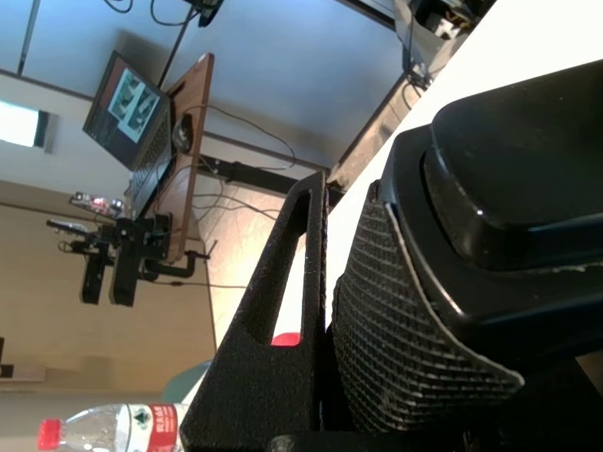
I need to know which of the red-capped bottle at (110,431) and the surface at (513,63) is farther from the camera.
I think the red-capped bottle at (110,431).
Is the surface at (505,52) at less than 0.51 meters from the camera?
yes
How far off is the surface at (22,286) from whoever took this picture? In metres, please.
2.41 meters, roughly.
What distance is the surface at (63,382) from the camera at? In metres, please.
Around 2.26 meters.
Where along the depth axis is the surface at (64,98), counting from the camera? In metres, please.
Roughly 1.59 meters.
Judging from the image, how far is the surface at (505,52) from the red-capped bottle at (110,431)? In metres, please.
My estimate is 0.58 meters.
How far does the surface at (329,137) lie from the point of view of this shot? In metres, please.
Maybe 1.95 meters.
